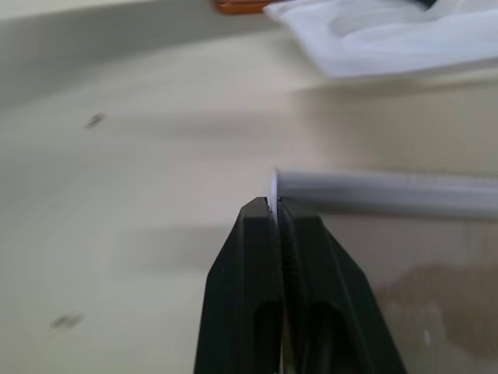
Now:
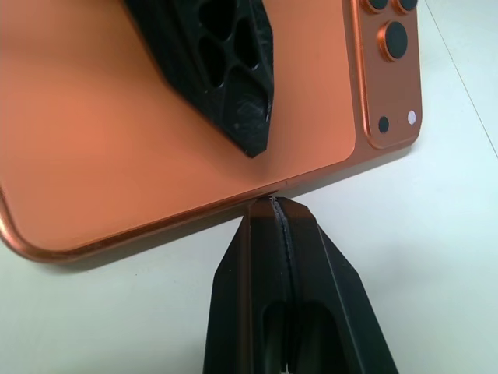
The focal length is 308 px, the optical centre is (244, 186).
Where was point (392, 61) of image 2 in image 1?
out of view
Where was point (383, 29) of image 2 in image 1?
out of view
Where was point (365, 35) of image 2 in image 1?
out of view
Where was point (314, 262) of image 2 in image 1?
on the gripper
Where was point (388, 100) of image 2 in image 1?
out of view
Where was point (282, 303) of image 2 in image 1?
on the gripper
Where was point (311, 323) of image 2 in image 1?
on the gripper
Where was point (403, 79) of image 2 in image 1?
out of view
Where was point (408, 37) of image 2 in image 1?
out of view
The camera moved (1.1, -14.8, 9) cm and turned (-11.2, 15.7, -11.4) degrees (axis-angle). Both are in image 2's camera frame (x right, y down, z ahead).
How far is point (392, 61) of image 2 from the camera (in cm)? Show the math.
In image 1: out of view, so can't triangulate
Depth by eye ≈ 12.9 cm
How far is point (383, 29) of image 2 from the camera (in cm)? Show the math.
In image 1: out of view, so can't triangulate
Depth by eye ≈ 12.4 cm
